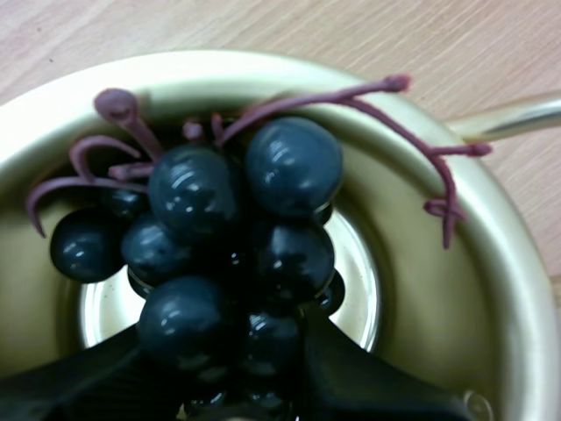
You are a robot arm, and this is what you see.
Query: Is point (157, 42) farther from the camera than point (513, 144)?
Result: No.
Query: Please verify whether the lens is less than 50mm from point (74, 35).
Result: No.
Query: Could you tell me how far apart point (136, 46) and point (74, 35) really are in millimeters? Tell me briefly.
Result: The direct distance between point (136, 46) and point (74, 35) works out to 21mm.
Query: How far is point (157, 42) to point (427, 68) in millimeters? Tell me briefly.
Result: Point (157, 42) and point (427, 68) sit about 107mm from each other.
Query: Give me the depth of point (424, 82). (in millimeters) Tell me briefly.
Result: Point (424, 82) sits 140mm from the camera.
